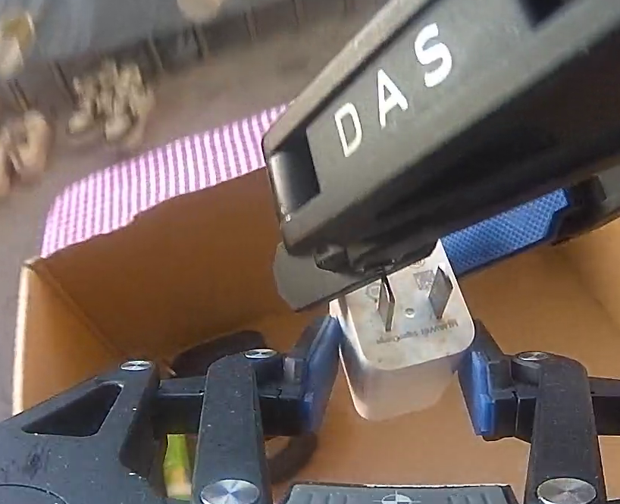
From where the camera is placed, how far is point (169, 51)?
1.441m

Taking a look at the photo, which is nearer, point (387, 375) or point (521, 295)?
point (387, 375)

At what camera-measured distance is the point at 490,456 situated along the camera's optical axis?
26.6cm

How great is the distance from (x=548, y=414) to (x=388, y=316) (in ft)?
0.151

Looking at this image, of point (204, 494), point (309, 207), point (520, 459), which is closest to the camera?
point (204, 494)

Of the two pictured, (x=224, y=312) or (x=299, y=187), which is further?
(x=224, y=312)

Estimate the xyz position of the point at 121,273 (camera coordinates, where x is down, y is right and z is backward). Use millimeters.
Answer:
(13, -104, -303)

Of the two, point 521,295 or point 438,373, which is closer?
point 438,373

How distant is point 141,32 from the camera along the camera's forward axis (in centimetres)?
135.7

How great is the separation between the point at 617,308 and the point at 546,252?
63 mm

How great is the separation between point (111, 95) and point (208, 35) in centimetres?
31.9

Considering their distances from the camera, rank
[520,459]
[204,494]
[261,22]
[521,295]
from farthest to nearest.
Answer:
[261,22], [521,295], [520,459], [204,494]

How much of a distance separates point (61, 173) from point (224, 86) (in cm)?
47.3

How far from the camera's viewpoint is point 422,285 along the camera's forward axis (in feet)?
0.410

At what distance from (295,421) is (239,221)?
0.670ft

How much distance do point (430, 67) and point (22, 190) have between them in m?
1.478

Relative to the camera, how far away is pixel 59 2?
48.97 inches

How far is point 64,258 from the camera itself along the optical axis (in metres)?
0.286

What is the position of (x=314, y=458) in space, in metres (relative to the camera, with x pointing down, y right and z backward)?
(0.109, 0.000, -0.288)

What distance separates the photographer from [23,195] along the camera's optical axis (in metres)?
1.311

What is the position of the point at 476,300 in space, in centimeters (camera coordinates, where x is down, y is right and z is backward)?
(3.0, 9.7, -32.5)

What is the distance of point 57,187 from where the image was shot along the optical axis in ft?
4.224

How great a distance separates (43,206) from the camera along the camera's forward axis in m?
1.256
